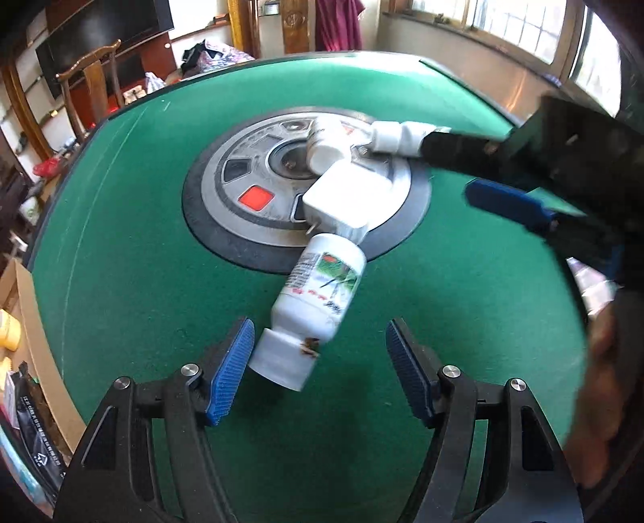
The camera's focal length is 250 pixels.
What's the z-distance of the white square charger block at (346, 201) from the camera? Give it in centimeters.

Approx. 15.8 cm

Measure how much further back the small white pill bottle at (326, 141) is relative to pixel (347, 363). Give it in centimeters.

Approx. 4.6 cm

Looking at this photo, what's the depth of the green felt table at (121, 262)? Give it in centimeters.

Approx. 16.6 cm

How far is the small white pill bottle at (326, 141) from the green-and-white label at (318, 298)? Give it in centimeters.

Approx. 13.2 cm

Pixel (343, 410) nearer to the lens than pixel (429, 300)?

Yes

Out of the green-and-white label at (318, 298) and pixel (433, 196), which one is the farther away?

Pixel (433, 196)

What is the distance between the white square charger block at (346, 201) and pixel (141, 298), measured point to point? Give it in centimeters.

Approx. 16.5 cm

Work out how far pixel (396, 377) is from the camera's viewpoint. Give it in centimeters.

Approx. 12.6 cm

